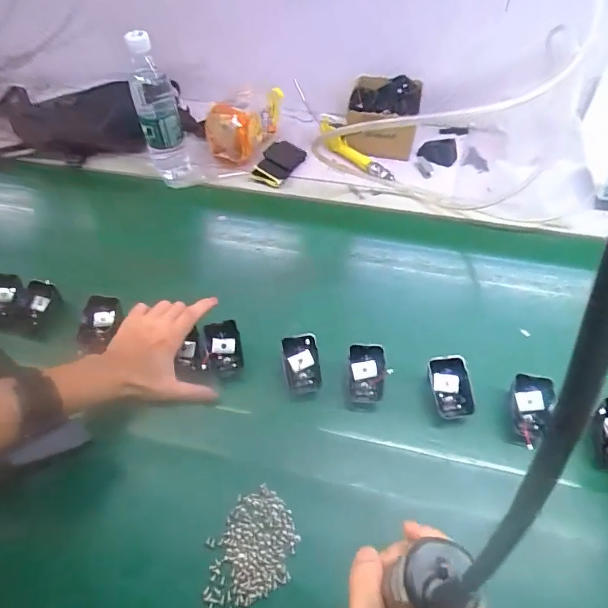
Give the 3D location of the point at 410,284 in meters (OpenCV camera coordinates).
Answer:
(0.188, -0.034, 0.765)

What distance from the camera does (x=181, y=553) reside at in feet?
1.418

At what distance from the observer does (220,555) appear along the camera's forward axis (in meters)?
0.420

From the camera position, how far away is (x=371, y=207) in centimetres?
73.5

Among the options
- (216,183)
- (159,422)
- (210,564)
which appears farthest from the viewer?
(216,183)

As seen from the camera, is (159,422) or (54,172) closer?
(159,422)

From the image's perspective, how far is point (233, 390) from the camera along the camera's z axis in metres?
0.542

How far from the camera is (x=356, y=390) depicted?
51.8cm

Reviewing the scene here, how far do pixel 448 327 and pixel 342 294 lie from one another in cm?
19.5

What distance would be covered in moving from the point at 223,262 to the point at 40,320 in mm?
335

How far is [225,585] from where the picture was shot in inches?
15.93

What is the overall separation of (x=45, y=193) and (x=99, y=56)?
265 millimetres

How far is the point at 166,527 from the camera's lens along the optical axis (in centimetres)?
44.0

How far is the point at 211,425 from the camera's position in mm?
501

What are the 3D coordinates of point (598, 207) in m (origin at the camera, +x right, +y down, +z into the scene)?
(0.483, -0.158, 0.713)

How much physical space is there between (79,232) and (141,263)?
127mm

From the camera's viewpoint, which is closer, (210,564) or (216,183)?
(210,564)

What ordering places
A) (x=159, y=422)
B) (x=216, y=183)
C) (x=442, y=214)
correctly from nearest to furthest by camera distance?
1. (x=159, y=422)
2. (x=442, y=214)
3. (x=216, y=183)

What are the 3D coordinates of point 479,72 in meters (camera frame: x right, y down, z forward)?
(0.472, -0.625, 1.173)

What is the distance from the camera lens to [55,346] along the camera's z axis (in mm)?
575

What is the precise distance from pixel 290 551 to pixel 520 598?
0.245 m

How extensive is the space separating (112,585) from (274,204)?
57.9 centimetres

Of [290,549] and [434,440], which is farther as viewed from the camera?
[434,440]
